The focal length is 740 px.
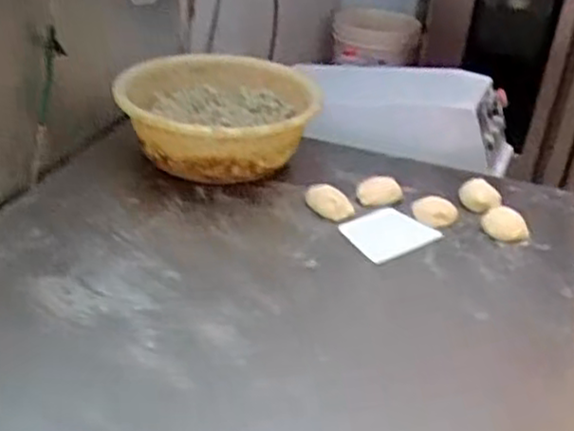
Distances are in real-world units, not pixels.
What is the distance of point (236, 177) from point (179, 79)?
257 millimetres

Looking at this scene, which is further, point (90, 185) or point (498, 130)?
point (498, 130)

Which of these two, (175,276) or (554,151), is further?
(554,151)

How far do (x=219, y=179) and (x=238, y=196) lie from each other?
3.9cm

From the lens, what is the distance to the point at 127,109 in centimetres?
118.2

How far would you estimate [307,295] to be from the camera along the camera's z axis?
36.55 inches

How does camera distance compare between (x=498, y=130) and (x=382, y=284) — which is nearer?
(x=382, y=284)

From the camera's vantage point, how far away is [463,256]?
1.039 meters

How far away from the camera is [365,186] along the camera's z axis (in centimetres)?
116.3

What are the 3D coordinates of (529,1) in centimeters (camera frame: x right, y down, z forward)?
(67.2, -59.3, 208.9)

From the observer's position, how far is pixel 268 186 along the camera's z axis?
45.60 inches

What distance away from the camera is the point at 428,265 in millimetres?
1012

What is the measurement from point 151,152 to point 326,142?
1.042 feet

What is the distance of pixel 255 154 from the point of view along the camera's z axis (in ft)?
3.681

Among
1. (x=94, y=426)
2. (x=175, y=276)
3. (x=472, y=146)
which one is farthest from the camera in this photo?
(x=472, y=146)

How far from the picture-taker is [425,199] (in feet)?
3.701

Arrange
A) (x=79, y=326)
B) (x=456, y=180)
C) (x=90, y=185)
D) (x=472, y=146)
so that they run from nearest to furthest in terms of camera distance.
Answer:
(x=79, y=326) → (x=90, y=185) → (x=456, y=180) → (x=472, y=146)

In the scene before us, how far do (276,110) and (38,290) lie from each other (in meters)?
0.547

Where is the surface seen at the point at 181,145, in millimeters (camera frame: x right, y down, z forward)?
(-159, -106, 1113)

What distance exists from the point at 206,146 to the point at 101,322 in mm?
345

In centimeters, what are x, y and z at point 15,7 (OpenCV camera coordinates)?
(-38.4, -29.5, 103.0)

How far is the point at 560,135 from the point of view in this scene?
89.60 inches

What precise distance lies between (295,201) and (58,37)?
45.5 cm
